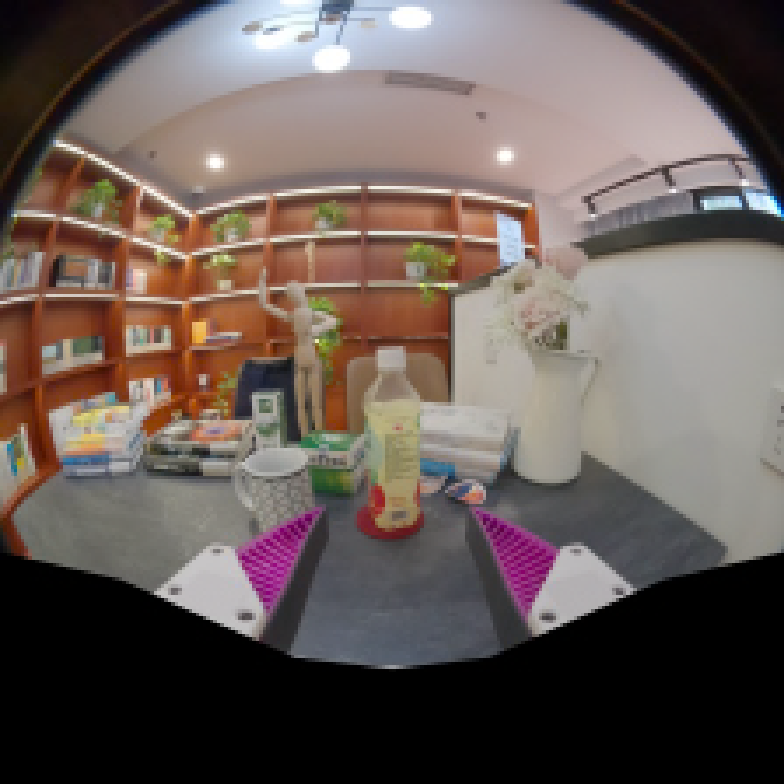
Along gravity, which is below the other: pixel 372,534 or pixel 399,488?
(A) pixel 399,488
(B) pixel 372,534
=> B
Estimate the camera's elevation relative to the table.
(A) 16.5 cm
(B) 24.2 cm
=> B
